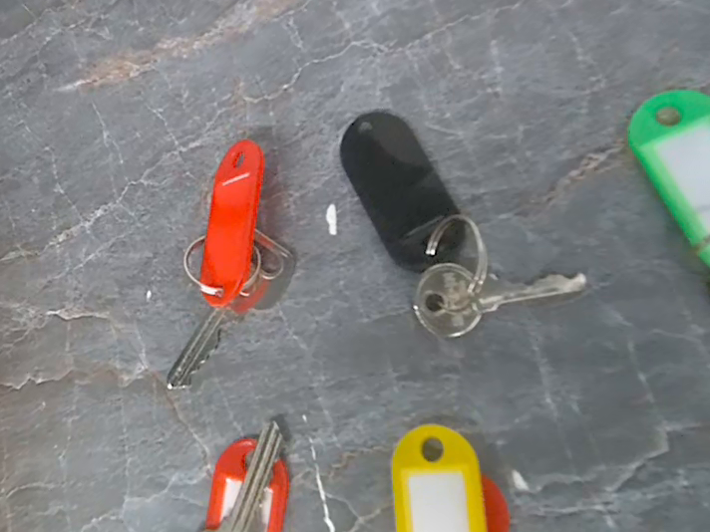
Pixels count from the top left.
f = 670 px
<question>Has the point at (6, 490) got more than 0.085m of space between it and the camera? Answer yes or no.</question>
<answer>yes</answer>
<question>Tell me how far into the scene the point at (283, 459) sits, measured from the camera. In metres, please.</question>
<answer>0.195</answer>
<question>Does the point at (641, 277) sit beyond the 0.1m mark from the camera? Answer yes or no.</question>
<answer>yes</answer>
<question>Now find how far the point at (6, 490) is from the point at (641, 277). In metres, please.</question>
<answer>0.195</answer>
